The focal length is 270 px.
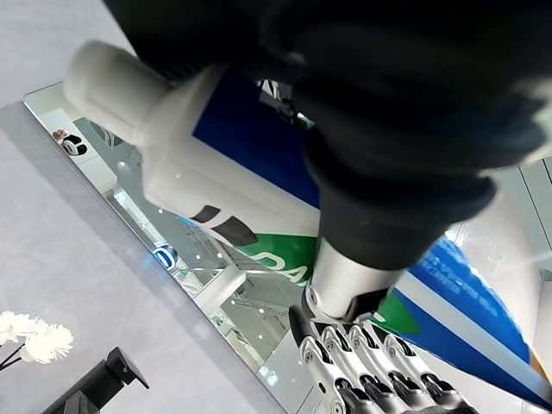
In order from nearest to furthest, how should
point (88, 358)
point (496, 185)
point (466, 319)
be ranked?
point (496, 185) → point (466, 319) → point (88, 358)

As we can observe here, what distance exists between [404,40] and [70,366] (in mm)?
505

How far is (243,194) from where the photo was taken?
3.03 inches

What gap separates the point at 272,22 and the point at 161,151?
0.041 m

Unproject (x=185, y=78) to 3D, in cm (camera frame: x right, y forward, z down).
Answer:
(-2.5, 6.9, -3.7)

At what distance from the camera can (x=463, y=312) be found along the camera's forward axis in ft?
0.367

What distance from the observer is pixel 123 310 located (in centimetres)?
41.7

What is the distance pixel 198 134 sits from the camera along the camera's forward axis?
0.071m

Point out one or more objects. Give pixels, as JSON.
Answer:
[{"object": "white cap", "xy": [129, 95]}]

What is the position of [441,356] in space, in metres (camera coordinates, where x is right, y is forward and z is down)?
(0.072, 0.123, 0.061)

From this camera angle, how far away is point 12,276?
0.348 m

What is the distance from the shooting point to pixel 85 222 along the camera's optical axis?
40.4 cm

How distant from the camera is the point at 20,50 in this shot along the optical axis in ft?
1.255

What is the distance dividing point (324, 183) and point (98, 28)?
23.66 inches

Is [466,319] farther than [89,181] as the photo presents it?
No

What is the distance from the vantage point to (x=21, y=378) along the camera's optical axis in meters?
0.338

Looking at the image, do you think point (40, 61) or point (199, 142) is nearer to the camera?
point (199, 142)
